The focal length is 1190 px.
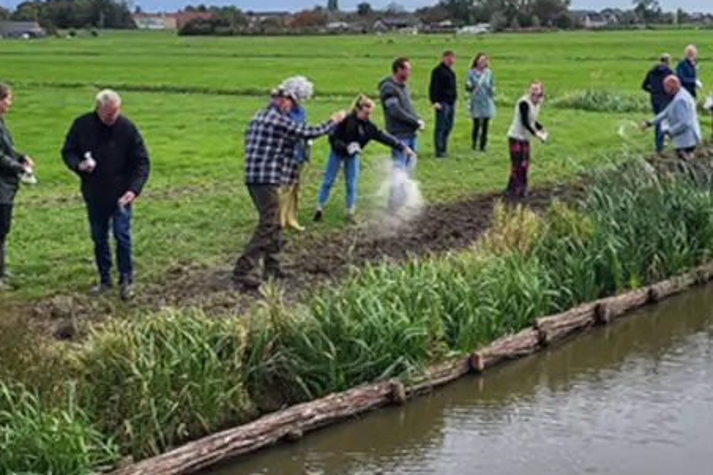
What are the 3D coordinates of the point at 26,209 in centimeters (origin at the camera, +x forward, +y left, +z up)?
(1776, 502, 43)

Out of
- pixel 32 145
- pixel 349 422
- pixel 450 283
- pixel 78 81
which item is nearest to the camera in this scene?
pixel 349 422

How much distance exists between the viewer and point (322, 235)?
16.4 m

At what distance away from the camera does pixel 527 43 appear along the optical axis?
199 ft

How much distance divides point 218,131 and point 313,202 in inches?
402

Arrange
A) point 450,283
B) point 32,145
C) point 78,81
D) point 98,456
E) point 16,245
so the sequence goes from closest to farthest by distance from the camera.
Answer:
1. point 98,456
2. point 450,283
3. point 16,245
4. point 32,145
5. point 78,81

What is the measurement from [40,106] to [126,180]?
23000 millimetres

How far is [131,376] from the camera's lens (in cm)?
972

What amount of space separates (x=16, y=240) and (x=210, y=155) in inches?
358

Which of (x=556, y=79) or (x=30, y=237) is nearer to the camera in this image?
(x=30, y=237)

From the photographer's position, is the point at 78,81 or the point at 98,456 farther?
the point at 78,81

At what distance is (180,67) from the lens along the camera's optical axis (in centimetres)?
4937

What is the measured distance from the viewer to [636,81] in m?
46.1

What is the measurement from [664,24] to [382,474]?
42.1 m

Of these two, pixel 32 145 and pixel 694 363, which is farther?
pixel 32 145

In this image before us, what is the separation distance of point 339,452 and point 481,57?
1628cm

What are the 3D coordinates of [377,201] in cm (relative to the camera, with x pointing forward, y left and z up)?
(1887, -34, 58)

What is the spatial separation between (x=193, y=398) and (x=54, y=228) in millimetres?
7060

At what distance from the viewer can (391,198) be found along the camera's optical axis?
18284 mm

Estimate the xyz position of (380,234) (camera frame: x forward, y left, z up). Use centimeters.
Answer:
(1665, -34, 5)

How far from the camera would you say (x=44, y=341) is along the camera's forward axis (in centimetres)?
978

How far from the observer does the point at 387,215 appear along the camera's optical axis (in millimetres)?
17821

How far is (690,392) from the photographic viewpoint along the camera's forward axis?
11.5 metres
